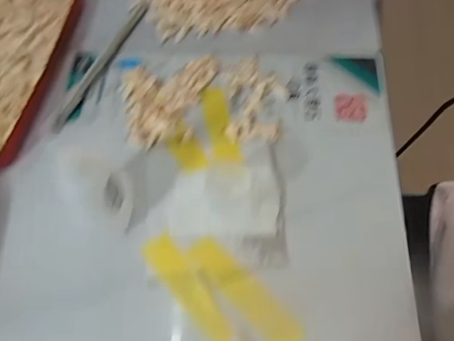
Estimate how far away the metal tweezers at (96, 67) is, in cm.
31.8
